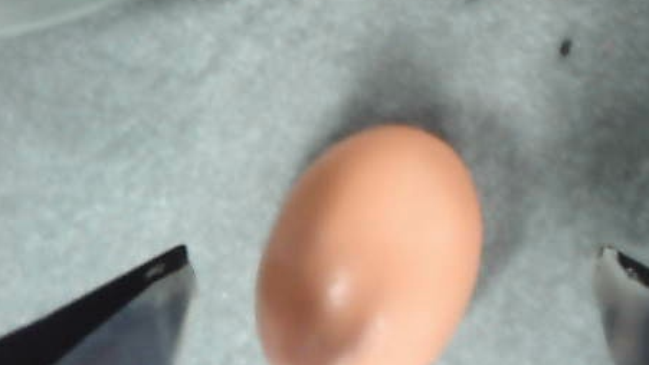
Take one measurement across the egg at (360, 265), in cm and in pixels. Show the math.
Actual size: about 4.2 cm
Opposite edges: (272, 228), (464, 310)
Size in the image = sqrt((464 - 272)^2 + (310 - 228)^2) = 209 px
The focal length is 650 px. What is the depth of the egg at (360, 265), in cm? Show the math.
Depth = focal length * actual size / size in the image = 650 * 4.2 / 209 = 13.1 cm
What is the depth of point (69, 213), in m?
0.167
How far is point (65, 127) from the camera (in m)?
0.166
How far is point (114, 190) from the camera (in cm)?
16.5
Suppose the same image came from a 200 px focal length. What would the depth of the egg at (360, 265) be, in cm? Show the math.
Depth = focal length * actual size / size in the image = 200 * 4.2 / 209 = 4.0 cm
